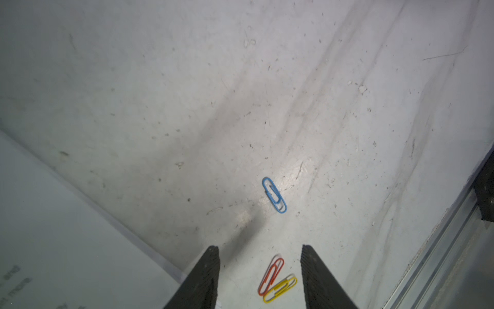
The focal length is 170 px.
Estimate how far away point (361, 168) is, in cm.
15.4
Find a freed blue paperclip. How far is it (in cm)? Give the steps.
Location: (282, 209)
Endpoints: (263, 178), (284, 212)
Apparent size = √((284 − 263)² + (212 − 178)²) = 40 px
Physical size ≈ 2.9 cm
Distance from the camera = focal length × physical size ÷ apparent size = 170 × 2.9 ÷ 40 = 12.3 cm
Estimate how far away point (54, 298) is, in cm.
8.1
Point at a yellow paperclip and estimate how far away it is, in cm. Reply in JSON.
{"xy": [287, 283], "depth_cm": 13.0}
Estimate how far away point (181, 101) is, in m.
0.097
